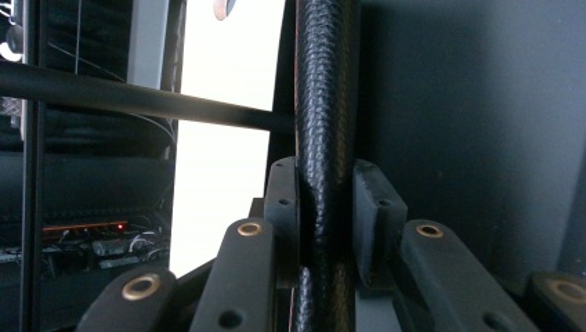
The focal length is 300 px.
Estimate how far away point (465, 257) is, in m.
0.062
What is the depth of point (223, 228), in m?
0.290
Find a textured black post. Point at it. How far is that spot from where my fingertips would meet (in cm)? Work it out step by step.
Where the fingertips would meet: at (318, 186), depth ≈ 11.4 cm
Textured black post: at (328, 17), depth ≈ 9.3 cm
Ahead = object depth − fingertip depth = 9.3 − 11.4 = -2.1 cm
Right of the fingertips ≈ 0.1 cm
Down from the fingertips ≈ -5.4 cm
Distance = √(ahead² + right² + down²) = √((-2.1)² + 0.1² + (-5.4)²) = 5.8 cm
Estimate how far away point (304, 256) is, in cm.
9.4
